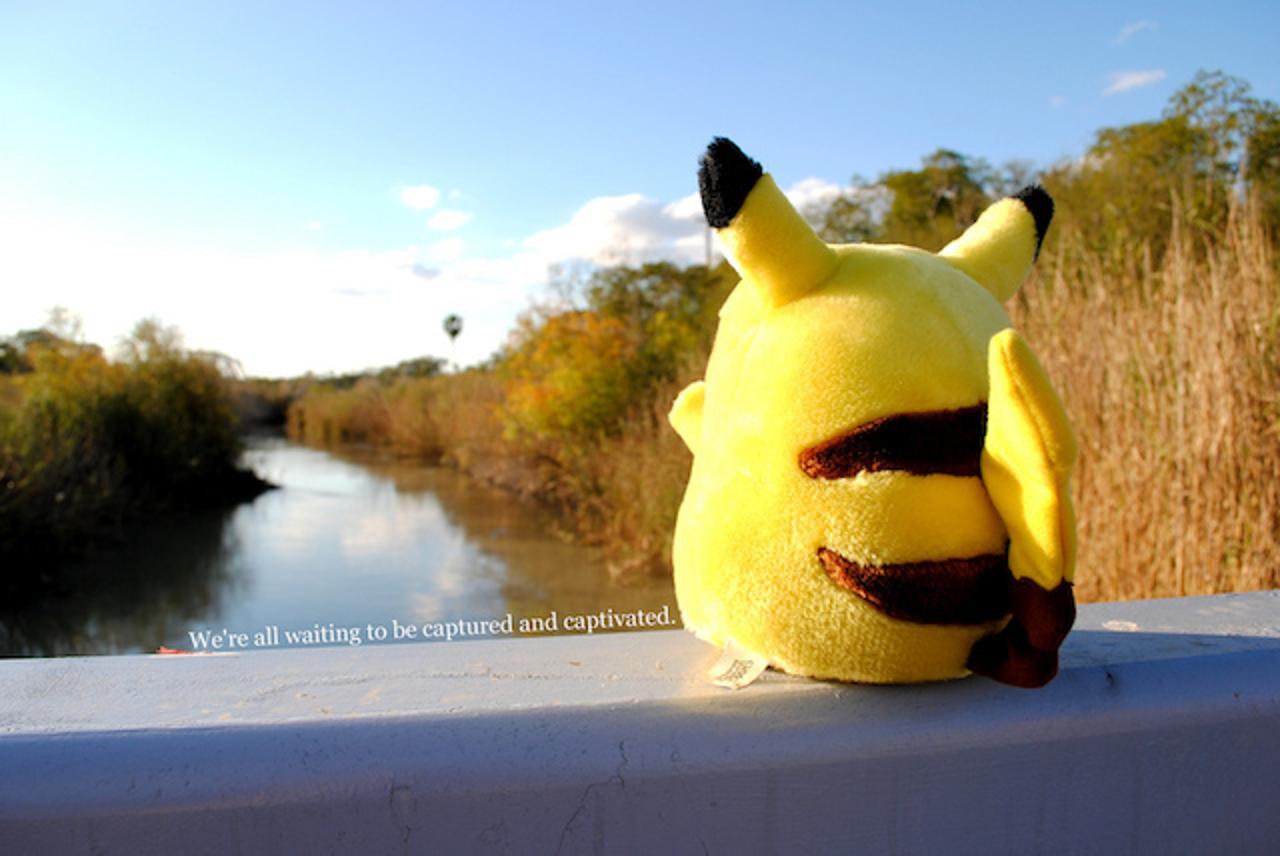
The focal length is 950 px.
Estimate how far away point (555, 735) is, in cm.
27.6
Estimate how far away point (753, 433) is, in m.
0.311
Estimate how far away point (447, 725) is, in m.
0.274
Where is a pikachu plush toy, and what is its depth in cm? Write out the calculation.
Location: (875, 451)
Opposite edges: (731, 143), (923, 679)
Apparent size = sqrt((923 - 731)^2 + (679 - 143)^2) = 569 px
Real size: about 18.0 cm
Depth = focal length * real size / apparent size = 950 * 18.0 / 569 = 30.1 cm
